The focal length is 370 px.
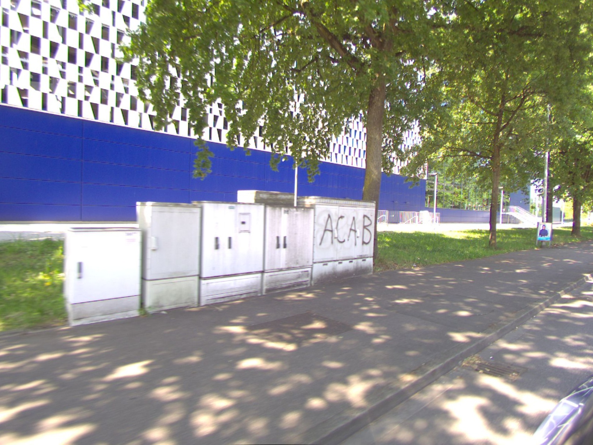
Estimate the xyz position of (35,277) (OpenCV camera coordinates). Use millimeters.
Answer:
(-3859, 781, 5263)

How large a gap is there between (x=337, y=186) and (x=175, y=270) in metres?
26.6

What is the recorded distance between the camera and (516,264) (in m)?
11.5

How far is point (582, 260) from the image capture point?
13318 millimetres

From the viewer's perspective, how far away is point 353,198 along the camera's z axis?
7693mm

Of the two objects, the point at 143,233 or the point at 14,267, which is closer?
the point at 143,233

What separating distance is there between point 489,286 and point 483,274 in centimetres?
164

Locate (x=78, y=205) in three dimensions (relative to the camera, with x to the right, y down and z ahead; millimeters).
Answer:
(-10364, -768, 16953)

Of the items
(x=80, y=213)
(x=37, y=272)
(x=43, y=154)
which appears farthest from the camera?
(x=80, y=213)

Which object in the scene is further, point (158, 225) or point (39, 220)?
point (39, 220)

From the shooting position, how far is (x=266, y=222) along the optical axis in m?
6.10

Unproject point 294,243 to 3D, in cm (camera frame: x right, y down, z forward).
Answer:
(-5, 35, 647)

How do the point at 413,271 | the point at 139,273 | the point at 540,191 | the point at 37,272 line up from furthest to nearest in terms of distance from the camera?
the point at 540,191, the point at 413,271, the point at 37,272, the point at 139,273

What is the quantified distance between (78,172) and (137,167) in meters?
2.84

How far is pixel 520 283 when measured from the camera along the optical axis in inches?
318

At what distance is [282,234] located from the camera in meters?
6.30

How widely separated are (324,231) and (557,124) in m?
14.8

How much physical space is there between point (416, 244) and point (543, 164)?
11271 millimetres

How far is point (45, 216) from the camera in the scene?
16017 mm

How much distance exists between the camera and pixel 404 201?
38.6 m

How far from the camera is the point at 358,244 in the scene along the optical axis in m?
7.89

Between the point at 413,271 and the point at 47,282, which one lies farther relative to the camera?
the point at 413,271

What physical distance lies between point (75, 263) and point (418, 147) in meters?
15.6
